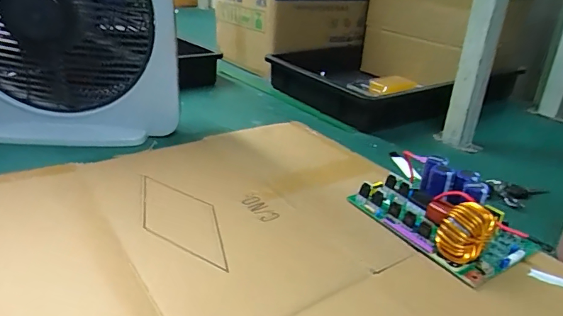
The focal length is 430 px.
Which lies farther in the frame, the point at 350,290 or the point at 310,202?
the point at 310,202

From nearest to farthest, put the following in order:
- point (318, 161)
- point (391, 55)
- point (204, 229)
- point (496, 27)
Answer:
point (204, 229)
point (318, 161)
point (496, 27)
point (391, 55)

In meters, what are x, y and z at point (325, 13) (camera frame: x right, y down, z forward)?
(0.107, -0.347, 1.035)

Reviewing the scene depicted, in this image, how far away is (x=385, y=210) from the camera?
21.63 inches

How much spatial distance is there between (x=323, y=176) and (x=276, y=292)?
238 millimetres

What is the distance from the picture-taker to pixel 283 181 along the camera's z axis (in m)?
0.605

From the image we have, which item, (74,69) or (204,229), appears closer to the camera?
(204,229)

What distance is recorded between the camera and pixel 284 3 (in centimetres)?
98.8

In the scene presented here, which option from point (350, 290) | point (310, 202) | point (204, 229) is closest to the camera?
point (350, 290)

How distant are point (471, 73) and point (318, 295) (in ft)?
1.913

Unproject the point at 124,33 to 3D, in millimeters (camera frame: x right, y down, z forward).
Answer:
(-237, -188, 650)

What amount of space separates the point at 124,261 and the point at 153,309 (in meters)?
0.082

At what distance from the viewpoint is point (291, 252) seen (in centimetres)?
47.5

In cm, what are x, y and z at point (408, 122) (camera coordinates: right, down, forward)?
(24.9, -6.9, 84.3)

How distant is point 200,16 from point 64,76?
1.284 meters

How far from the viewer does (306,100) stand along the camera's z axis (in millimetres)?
882

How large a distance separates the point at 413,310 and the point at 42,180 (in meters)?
0.484

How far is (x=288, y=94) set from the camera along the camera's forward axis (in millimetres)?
937

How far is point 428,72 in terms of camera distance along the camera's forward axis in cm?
100.8

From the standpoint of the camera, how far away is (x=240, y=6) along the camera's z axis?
3.523ft

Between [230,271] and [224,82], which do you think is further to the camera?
[224,82]

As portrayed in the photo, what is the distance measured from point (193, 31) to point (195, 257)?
142.9 cm

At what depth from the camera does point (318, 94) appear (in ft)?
2.749
